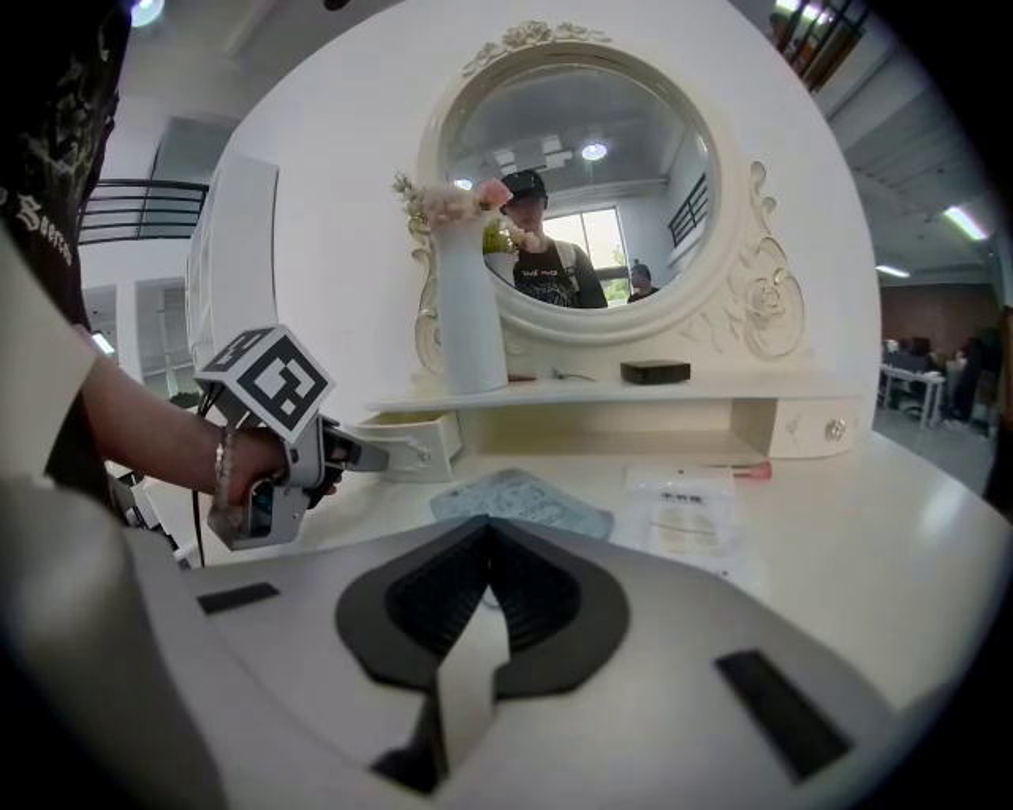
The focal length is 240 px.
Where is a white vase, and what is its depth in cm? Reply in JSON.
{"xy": [466, 299], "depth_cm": 29.0}
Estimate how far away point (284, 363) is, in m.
0.134
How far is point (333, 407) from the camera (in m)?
0.621
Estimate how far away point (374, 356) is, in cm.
50.5
